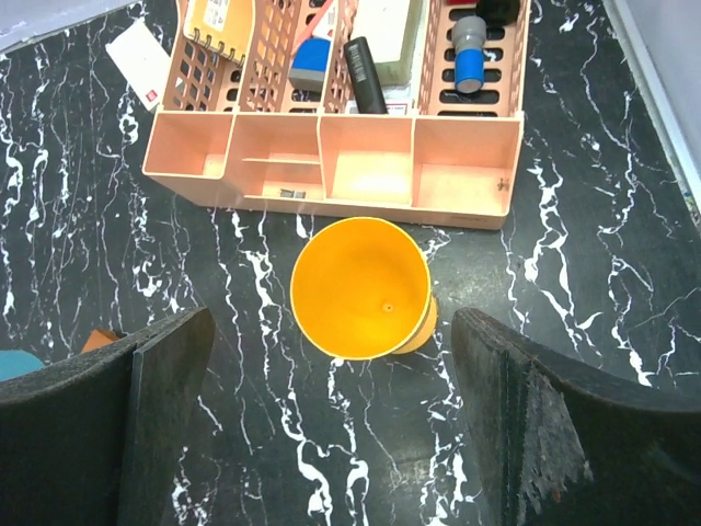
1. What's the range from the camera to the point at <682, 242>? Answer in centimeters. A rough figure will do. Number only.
36
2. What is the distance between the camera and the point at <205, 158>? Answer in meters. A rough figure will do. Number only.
0.47
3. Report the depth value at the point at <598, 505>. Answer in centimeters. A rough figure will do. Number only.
7
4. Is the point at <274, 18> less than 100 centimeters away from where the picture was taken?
yep
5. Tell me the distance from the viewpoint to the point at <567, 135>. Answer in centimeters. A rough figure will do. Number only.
40
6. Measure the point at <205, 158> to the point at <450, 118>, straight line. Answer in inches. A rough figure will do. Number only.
11
